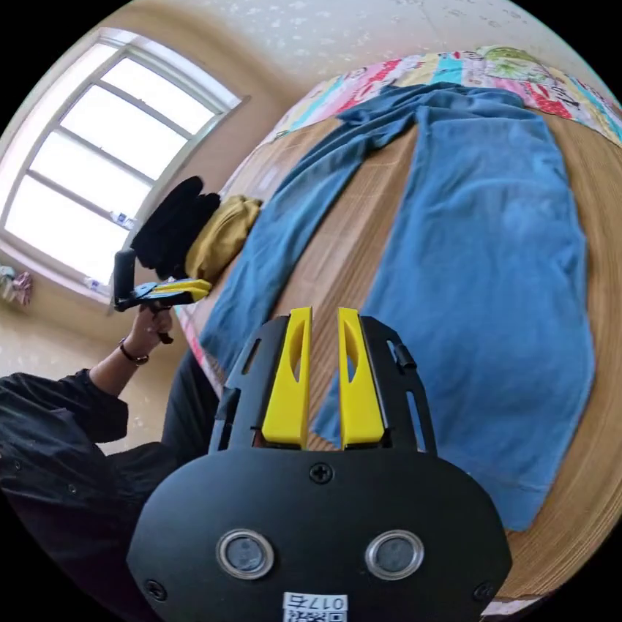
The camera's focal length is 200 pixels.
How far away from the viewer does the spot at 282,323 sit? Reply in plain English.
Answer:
Along the camera's viewing axis, the spot at 282,323 is 106 millimetres out.
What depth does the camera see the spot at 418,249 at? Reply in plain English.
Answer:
The camera sees the spot at 418,249 at a depth of 197 millimetres.
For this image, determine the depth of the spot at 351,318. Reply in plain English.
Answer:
In camera coordinates, the spot at 351,318 has a depth of 109 millimetres.
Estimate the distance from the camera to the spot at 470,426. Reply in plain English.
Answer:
The camera's distance to the spot at 470,426 comes out to 120 millimetres.
